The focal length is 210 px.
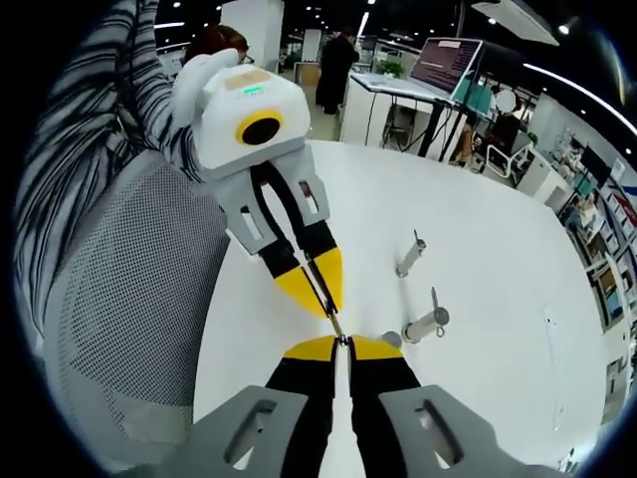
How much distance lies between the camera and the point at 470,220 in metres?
0.36

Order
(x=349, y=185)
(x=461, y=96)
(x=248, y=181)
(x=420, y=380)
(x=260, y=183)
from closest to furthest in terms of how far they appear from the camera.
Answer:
(x=248, y=181), (x=260, y=183), (x=420, y=380), (x=349, y=185), (x=461, y=96)

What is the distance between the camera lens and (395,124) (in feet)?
6.70

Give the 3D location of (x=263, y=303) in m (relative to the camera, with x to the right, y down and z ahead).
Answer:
(-0.076, 0.066, 0.220)

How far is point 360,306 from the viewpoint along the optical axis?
9.18 inches

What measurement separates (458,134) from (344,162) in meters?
1.80

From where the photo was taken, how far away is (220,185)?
12.8 cm

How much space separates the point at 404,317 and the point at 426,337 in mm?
38

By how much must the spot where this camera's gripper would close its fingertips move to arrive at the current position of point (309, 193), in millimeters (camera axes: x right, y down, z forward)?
(-20, -99, 26)

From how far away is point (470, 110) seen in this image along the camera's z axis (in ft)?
3.69

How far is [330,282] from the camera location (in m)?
0.15

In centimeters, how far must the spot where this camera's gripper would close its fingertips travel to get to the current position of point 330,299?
3.2

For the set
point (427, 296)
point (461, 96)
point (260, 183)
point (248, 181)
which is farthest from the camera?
point (461, 96)

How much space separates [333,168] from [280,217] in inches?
6.62

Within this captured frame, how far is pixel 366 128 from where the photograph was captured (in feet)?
5.66

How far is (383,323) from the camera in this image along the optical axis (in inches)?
8.76

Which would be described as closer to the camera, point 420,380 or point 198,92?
point 198,92

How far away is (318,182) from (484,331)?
289 mm

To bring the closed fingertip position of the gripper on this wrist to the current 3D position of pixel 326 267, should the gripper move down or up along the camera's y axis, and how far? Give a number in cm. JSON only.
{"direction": "up", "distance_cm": 4.5}

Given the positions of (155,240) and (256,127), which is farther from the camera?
(155,240)

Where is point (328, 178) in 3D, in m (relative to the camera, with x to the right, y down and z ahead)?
(-0.005, -0.121, 0.378)

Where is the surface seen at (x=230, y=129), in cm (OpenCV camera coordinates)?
(-5.1, -5.8, 8.7)

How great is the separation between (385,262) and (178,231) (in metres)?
0.27

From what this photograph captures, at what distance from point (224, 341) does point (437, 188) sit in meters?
0.47

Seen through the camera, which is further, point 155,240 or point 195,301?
point 195,301

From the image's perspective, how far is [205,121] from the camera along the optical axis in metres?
0.08

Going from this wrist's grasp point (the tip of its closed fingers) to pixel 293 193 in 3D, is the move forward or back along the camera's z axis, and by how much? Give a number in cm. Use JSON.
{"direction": "forward", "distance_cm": 2.1}
